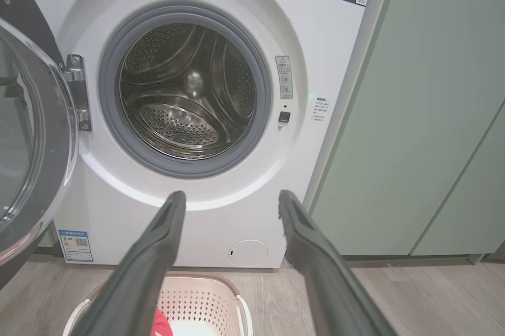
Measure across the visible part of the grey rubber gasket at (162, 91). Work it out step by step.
Physical size ≈ 32.7 cm
Endpoints: (99, 91), (270, 91)
Apparent size = 270 - 99 = 171 px
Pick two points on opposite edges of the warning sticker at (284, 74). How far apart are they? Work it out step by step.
Physical size ≈ 8.1 cm
Endpoints: (282, 56), (288, 98)
Apparent size = sqrt((288 - 282)^2 + (98 - 56)^2) = 42 px
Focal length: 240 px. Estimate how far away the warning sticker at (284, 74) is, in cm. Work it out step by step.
Distance = focal length * physical size / apparent size = 240 * 8.1 / 42 = 46.3 cm
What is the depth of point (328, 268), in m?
0.068
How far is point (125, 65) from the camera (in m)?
0.437
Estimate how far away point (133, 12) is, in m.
0.397
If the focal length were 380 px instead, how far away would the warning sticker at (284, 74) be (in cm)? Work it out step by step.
Distance = focal length * physical size / apparent size = 380 * 8.1 / 42 = 73.3 cm
